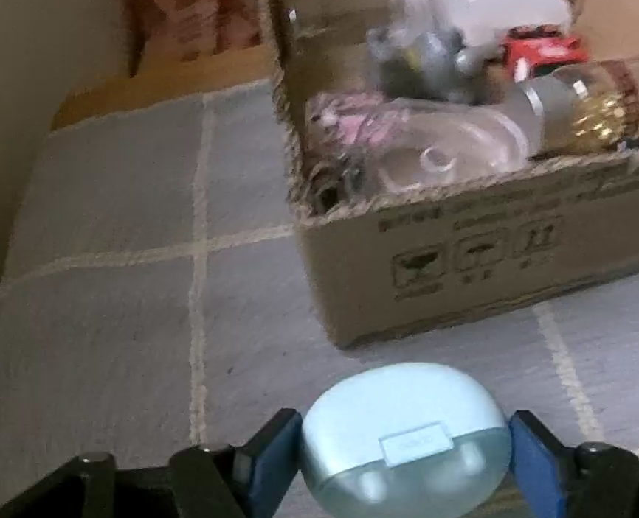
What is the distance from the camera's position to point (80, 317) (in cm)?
25.6

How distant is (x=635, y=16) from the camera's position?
30.6 cm

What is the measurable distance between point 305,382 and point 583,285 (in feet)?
0.437

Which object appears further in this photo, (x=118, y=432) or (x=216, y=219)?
(x=216, y=219)

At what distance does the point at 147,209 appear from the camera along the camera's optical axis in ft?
0.988

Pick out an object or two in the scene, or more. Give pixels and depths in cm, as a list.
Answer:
- grey checked bedspread (119, 268): 27.5 cm
- cardboard box (561, 239): 20.1 cm

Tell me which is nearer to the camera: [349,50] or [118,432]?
[118,432]

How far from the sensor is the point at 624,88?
236 millimetres

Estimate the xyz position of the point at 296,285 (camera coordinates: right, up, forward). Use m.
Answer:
(-0.010, -0.012, 0.255)

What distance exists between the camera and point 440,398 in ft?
0.451

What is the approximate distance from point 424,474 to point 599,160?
12.5 centimetres

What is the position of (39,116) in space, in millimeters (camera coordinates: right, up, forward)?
(-280, 142, 481)

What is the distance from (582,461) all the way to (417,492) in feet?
0.151

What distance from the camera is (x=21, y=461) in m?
0.208

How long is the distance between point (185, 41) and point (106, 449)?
728mm

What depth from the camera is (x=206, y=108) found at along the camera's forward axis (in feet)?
1.190

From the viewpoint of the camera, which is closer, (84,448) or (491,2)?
(84,448)

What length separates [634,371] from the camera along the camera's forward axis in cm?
20.1
